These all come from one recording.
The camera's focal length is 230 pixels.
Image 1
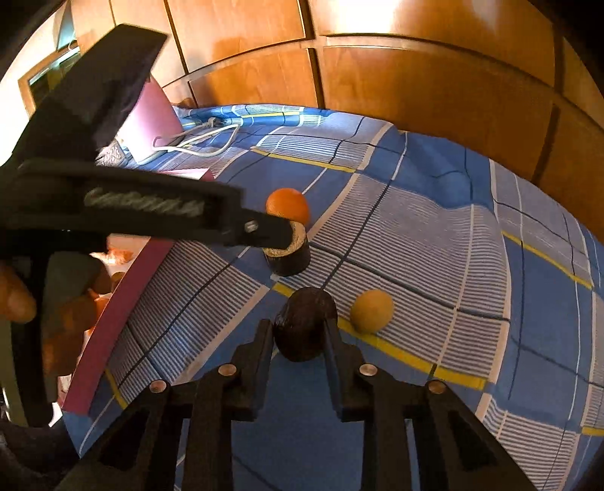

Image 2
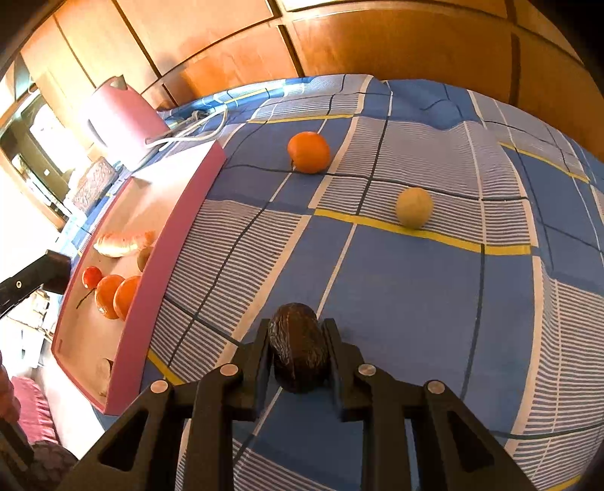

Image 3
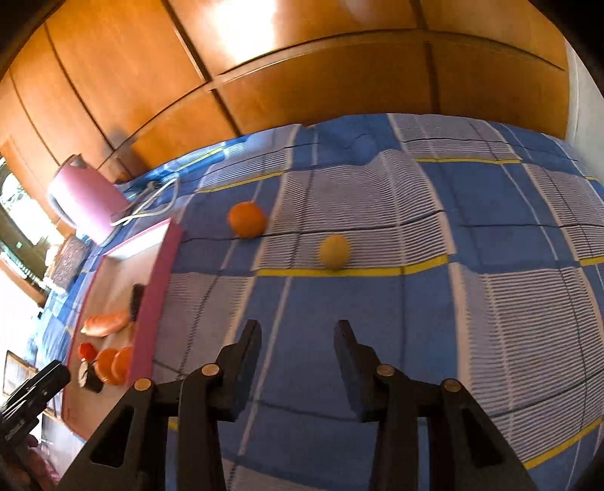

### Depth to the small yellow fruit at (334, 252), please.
18 centimetres

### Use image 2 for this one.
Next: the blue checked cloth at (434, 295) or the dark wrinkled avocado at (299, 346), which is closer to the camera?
the dark wrinkled avocado

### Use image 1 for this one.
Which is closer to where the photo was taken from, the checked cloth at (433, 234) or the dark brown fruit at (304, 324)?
the dark brown fruit

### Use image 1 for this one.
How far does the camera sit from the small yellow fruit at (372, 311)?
13 centimetres

